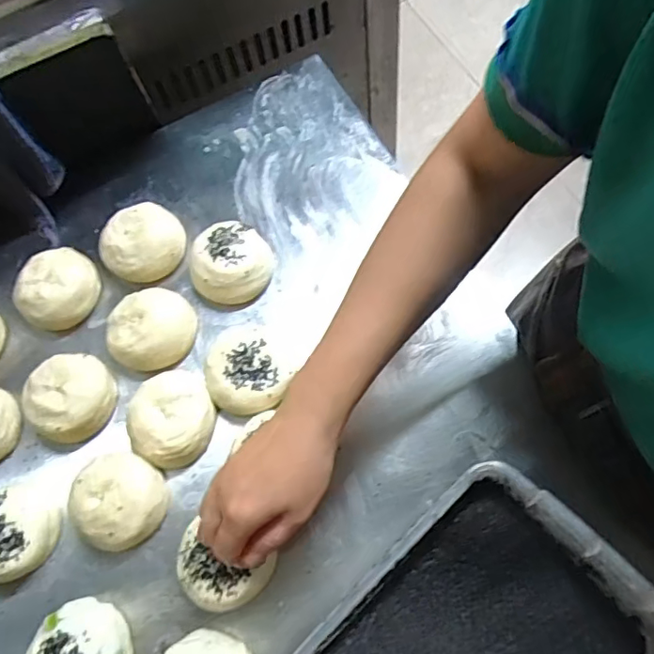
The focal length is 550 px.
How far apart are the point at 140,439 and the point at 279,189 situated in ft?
0.96

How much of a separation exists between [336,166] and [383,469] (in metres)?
0.32

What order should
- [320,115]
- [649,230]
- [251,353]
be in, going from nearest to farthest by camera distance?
[649,230] → [251,353] → [320,115]

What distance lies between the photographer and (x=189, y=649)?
0.41 metres

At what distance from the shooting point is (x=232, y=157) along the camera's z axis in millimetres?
616

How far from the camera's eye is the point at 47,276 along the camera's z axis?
539 millimetres

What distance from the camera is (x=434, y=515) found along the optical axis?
29.5 cm

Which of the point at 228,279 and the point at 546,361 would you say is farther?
the point at 228,279

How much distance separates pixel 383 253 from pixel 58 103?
1.285 feet

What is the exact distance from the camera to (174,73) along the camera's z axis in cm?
71.7

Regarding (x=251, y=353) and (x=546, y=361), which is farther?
(x=251, y=353)

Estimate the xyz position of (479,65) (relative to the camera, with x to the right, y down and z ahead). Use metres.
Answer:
(0.471, -0.808, 1.694)

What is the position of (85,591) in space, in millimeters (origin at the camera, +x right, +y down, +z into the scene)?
(-206, 226, 469)

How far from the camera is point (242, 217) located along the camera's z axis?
576mm

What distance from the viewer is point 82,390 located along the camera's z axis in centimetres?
49.3

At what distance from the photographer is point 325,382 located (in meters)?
0.38

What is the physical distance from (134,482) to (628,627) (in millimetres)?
368

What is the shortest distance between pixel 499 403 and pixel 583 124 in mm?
257

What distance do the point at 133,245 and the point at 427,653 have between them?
1.432 ft

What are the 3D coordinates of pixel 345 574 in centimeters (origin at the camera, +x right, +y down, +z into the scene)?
(1.5, 20.4, 45.3)

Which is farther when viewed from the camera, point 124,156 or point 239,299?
point 124,156

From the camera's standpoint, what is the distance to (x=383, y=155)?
610mm

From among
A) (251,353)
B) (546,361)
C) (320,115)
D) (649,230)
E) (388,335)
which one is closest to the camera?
(649,230)
